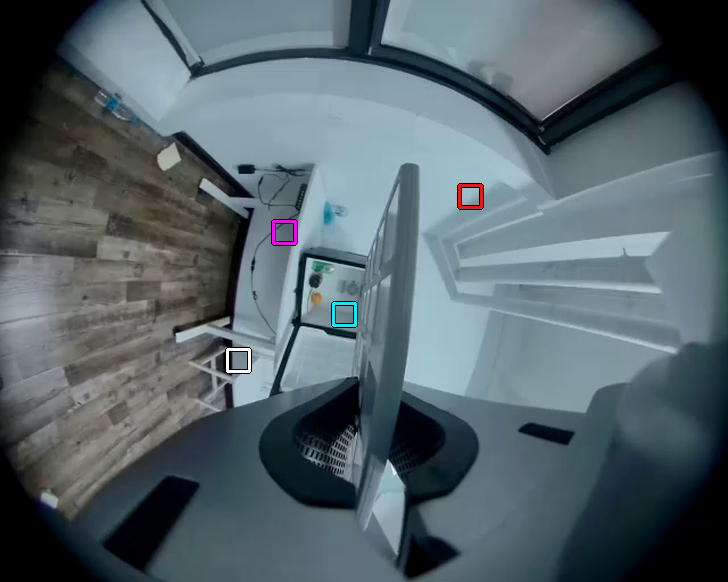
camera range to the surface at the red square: 727 millimeters
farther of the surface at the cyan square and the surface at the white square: the surface at the white square
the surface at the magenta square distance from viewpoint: 1242 millimeters
